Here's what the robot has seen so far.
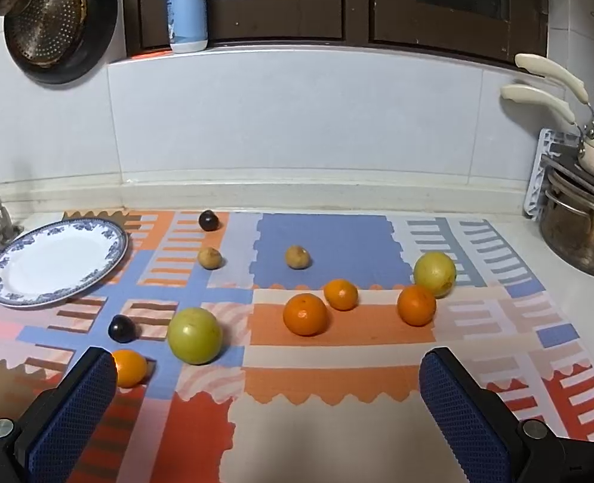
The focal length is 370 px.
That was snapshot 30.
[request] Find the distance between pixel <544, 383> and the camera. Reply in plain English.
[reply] From the viewpoint of this photo, pixel <544, 383> is 0.269 m away.
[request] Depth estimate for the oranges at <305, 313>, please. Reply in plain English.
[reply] Along the camera's viewing axis, the oranges at <305, 313> are 0.325 m out.
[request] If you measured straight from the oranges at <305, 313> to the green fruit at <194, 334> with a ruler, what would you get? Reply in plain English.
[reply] The direct distance between the oranges at <305, 313> and the green fruit at <194, 334> works out to 0.099 m.
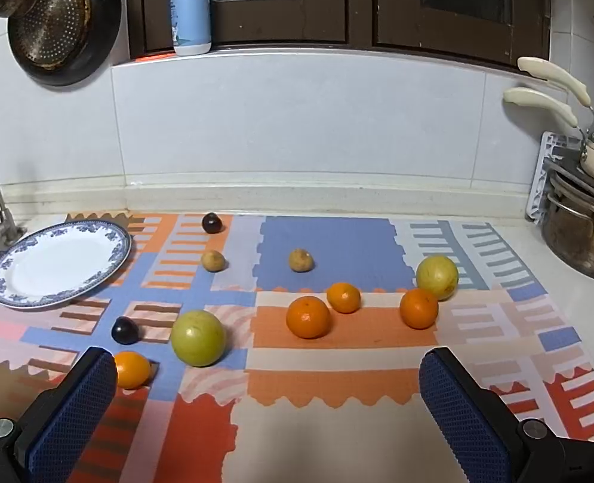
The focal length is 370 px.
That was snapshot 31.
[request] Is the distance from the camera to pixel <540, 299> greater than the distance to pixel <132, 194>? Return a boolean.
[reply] False
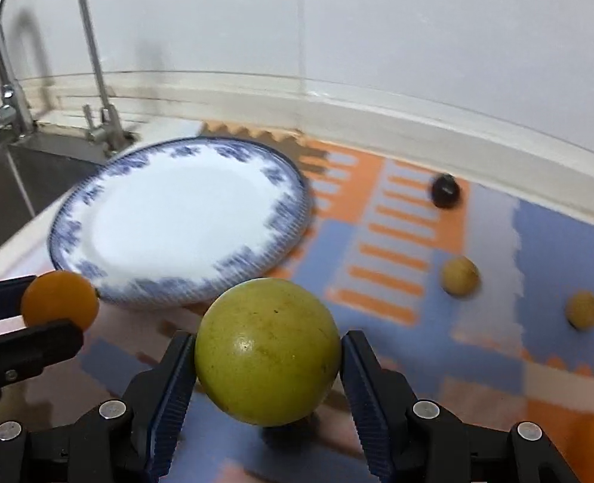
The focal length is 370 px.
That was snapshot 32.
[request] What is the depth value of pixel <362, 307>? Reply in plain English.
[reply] Pixel <362, 307> has a depth from the camera of 0.221 m.
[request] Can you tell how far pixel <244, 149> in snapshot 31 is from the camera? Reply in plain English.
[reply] The distance from the camera to pixel <244, 149> in snapshot 31 is 0.544 m.
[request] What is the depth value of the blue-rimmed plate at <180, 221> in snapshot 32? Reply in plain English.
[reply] The blue-rimmed plate at <180, 221> in snapshot 32 lies at roughly 0.280 m from the camera.
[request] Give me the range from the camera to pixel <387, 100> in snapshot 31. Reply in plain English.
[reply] Judging by eye, pixel <387, 100> in snapshot 31 is 0.507 m from the camera.
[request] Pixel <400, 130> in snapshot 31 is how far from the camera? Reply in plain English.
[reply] The distance between the lens and pixel <400, 130> in snapshot 31 is 0.529 m.
